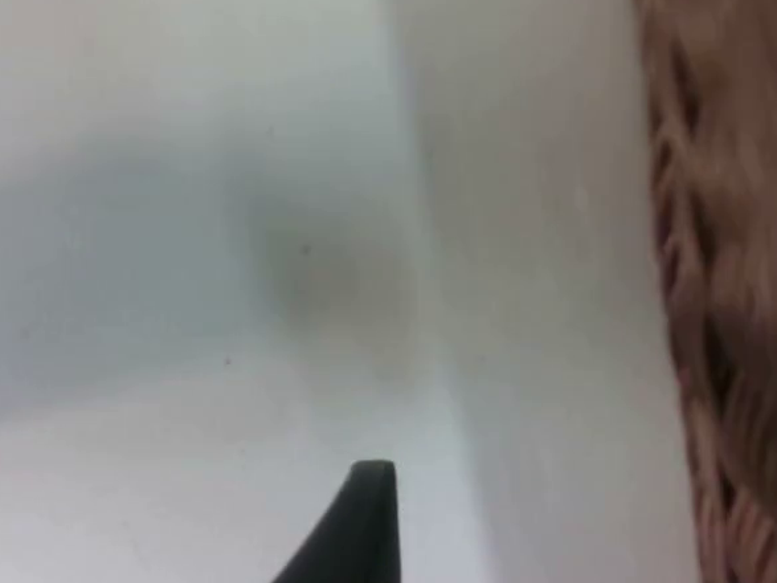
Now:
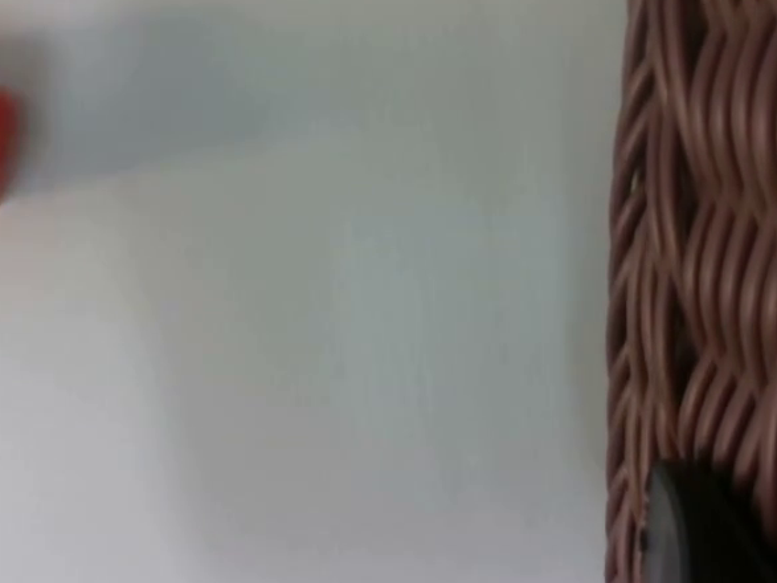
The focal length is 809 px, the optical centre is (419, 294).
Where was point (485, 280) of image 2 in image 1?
[588, 500]
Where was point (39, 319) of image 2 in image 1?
out of view
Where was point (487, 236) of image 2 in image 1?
[589, 435]
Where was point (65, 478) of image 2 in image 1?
out of view
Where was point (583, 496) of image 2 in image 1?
out of view
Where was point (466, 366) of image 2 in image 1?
out of view
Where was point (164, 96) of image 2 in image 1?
[65, 280]
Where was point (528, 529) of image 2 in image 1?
out of view
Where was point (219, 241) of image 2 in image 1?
[167, 492]
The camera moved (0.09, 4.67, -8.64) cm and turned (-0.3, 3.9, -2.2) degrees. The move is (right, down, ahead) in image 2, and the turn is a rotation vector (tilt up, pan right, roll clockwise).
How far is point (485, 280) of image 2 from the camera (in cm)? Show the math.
Match in image 1: (588, 500)
Lens distortion: small
Without the rotation = (588, 500) rotated by (0.3, -3.9, 2.2) degrees = (523, 498)
Disparity in y = 498 - 280 = 218 px
Pixels from centre = 498 - 294 = 204 px
Depth = (focal length × move down - pixels from centre × move ahead) / disparity = (809 × 4.67 - 204 × (-8.64)) / 218 = (3778.03 - (-1762.56)) / 218 = 5540.59 / 218 = 25.4 cm
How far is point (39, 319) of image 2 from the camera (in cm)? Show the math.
Match in image 1: out of view, so can't triangulate
Depth by eye ≈ 21.6 cm
